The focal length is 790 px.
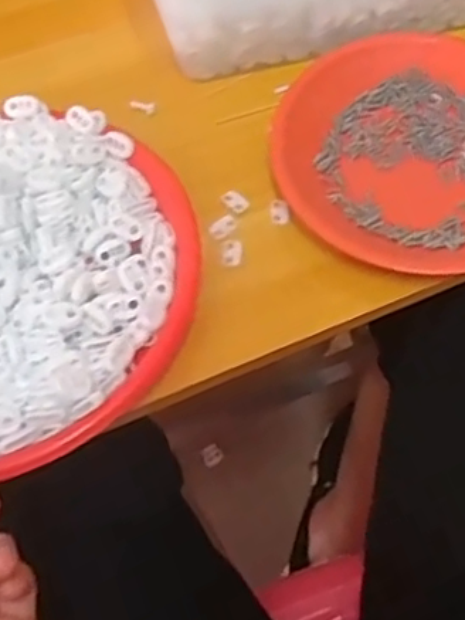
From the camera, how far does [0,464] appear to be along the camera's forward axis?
430mm

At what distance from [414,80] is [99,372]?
29.6cm

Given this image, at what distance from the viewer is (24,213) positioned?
1.595 ft

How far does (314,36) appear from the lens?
21.39 inches

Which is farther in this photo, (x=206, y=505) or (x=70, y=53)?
(x=206, y=505)

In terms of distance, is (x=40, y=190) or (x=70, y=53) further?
(x=70, y=53)

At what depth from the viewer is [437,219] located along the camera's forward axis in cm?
49.4

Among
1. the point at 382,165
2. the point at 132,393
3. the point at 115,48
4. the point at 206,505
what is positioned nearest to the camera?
the point at 132,393

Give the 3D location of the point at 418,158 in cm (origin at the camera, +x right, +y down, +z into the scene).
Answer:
(12.5, -10.1, 51.1)

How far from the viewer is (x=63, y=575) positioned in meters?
0.562

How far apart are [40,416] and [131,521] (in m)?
0.175

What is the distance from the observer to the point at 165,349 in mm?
469

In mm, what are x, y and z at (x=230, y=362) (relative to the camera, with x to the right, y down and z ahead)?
(0, 29, 471)

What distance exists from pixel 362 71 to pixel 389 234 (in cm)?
13.0

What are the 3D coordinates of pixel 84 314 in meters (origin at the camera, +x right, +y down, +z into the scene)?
(-0.083, 0.001, 0.465)

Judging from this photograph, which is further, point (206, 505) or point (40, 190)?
point (206, 505)

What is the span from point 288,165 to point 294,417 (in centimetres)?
51.9

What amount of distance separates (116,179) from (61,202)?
37mm

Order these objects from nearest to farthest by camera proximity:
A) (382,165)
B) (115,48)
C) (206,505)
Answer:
(382,165), (115,48), (206,505)

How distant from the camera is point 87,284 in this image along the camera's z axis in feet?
1.547

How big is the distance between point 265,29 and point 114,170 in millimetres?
147

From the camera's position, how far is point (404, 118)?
1.733 feet

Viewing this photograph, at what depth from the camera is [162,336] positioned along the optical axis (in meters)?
0.470
